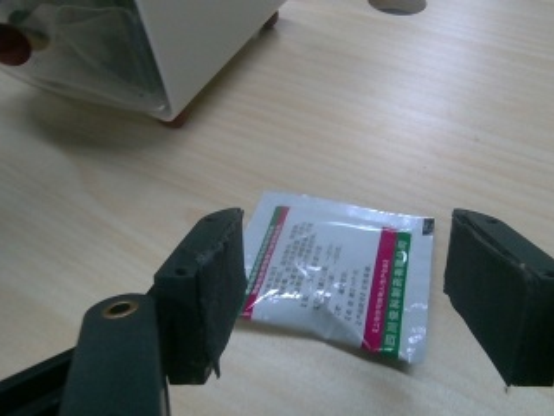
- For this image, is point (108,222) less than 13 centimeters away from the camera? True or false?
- false
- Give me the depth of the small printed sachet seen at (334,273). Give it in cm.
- approx. 15.5 centimeters
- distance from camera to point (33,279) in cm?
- approx. 16.9 centimeters
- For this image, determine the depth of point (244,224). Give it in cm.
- approx. 18.0 centimeters
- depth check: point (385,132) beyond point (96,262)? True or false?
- true
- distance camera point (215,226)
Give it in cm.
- approx. 9.0 centimeters
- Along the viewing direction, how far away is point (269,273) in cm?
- approx. 15.7 centimeters
